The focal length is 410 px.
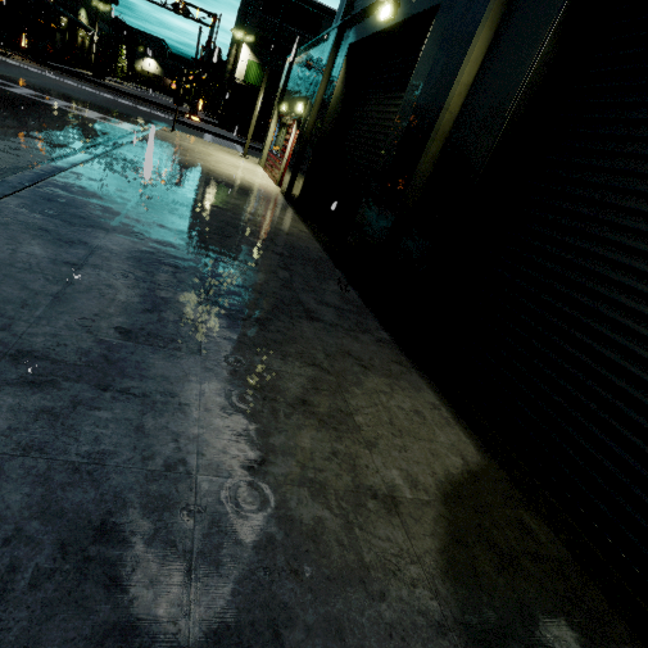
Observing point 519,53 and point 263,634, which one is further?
point 519,53

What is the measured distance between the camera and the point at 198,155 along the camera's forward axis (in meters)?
15.2

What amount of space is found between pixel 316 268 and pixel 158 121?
26236mm

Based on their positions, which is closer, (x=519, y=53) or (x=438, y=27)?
(x=519, y=53)

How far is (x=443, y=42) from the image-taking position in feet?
19.3

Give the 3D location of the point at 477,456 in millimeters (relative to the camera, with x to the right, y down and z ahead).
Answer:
(1264, 1098, 3549)

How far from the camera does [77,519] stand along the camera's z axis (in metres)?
1.77

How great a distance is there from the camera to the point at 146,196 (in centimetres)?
718

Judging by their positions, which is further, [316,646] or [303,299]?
[303,299]

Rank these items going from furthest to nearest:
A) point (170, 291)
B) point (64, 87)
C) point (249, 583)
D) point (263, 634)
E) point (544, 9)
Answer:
point (64, 87)
point (544, 9)
point (170, 291)
point (249, 583)
point (263, 634)

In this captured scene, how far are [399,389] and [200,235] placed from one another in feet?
13.1

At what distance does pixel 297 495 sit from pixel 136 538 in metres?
0.91

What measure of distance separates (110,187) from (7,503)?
648cm

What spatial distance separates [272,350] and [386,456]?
55.5 inches

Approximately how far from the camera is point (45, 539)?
5.40 feet

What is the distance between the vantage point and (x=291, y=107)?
54.4 feet

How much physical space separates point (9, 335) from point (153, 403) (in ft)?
3.69

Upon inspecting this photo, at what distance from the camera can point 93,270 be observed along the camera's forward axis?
12.9 feet

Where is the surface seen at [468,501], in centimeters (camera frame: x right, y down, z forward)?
(100, 123, 297)

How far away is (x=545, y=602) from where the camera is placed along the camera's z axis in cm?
243

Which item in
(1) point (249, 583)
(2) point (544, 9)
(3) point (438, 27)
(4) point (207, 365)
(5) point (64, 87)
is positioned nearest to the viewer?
(1) point (249, 583)

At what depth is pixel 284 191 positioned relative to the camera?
44.1ft

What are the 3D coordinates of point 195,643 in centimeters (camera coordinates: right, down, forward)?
(-50, 123, 155)
